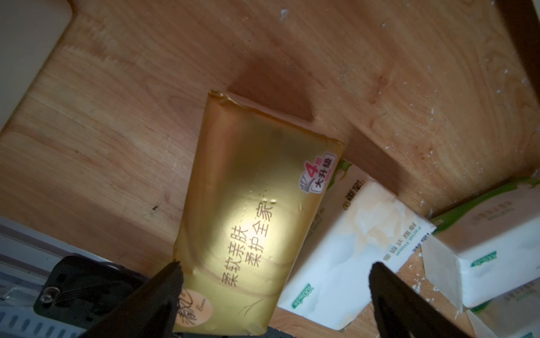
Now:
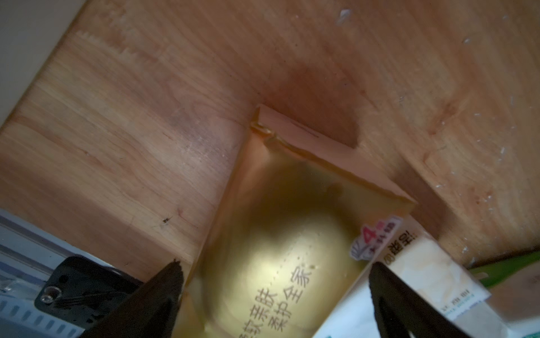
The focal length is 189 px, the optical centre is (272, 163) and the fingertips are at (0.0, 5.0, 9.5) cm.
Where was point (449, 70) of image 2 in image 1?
[375, 49]
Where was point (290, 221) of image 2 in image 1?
[248, 165]
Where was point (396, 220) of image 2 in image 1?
[331, 157]
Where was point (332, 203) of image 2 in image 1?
[277, 146]
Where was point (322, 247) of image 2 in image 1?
[277, 183]
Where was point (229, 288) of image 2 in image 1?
[209, 231]
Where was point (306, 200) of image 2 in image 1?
[257, 145]
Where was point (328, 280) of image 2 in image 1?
[287, 212]
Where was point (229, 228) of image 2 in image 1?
[202, 179]
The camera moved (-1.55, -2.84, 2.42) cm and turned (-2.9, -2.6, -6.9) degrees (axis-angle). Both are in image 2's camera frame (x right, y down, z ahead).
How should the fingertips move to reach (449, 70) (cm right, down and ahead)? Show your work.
Same point in image 1: (375, 49)
Lens distortion: small
With the camera's turn undone = (375, 49) rotated by (2.9, 2.6, 6.9) degrees = (404, 47)
Parallax in x = 404 - 449 = -45 px
Pixels from centre = 404 - 272 = 132 px
Depth = (focal length * move right - pixels from centre * move ahead) / parallax = (189 * (-1.55) - 132 * 2.42) / (-45) = (-292.95 - 319.44) / (-45) = -612.39 / (-45) = 13.6 cm
Right of the camera: about 12.8 cm
Down from the camera: about -6.3 cm
Offset = (right, down, depth) - fingertips = (12.8, -6.3, 13.6) - (0.0, 5.0, 9.5) = (12.8, -11.3, 4.1) cm
If I closed now, would that point be between the fingertips? no
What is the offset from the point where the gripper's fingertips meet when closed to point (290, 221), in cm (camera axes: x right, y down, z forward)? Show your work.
Same point in image 1: (248, 165)
Lens distortion: small
With the camera's turn undone = (248, 165) rotated by (2.9, 2.6, 6.9) degrees = (257, 153)
Parallax in y = 153 - 221 = -68 px
Pixels from centre = 153 - 163 = -10 px
Depth = (focal length * move down - pixels from centre * move ahead) / parallax = (189 * (-2.84) - (-10) * 2.42) / (-68) = (-536.76 - (-24.2)) / (-68) = -512.56 / (-68) = 7.5 cm
Right of the camera: about 0.7 cm
Down from the camera: about 2.1 cm
Offset = (right, down, depth) - fingertips = (0.7, 2.1, 7.5) - (0.0, 5.0, 9.5) = (0.7, -2.9, -2.0) cm
If I closed now, would that point be between the fingertips? no
